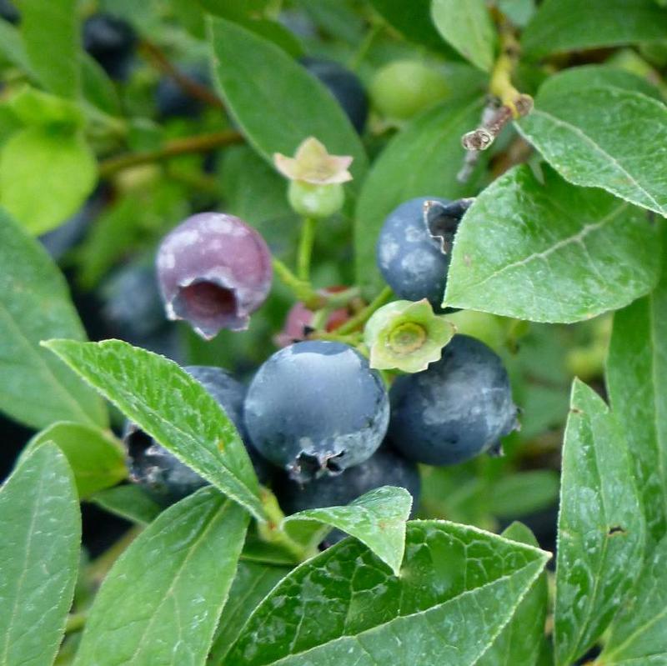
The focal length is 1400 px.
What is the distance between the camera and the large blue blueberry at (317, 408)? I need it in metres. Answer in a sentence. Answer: I'd say 0.133 meters.
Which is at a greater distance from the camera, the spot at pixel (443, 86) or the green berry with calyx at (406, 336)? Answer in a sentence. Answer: The spot at pixel (443, 86) is more distant.
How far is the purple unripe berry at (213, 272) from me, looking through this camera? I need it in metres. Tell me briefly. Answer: Estimated at 0.145 meters.
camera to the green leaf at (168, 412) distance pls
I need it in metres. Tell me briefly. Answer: Somewhere near 0.129 meters.
